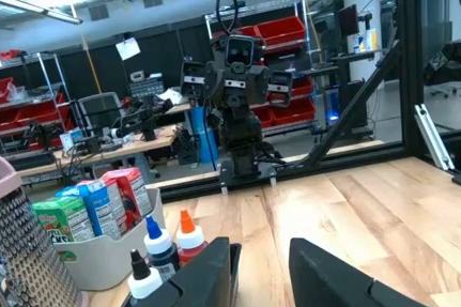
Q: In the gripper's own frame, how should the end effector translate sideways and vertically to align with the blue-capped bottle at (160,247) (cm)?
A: left: 8.4 cm; down: 12.3 cm
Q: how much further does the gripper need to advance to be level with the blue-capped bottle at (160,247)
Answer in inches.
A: roughly 9.2 in
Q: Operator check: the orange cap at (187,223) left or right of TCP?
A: left
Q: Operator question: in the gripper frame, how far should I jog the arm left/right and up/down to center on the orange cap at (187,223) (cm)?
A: left: 5.5 cm; down: 9.5 cm
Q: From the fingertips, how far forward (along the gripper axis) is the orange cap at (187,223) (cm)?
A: roughly 23.6 cm
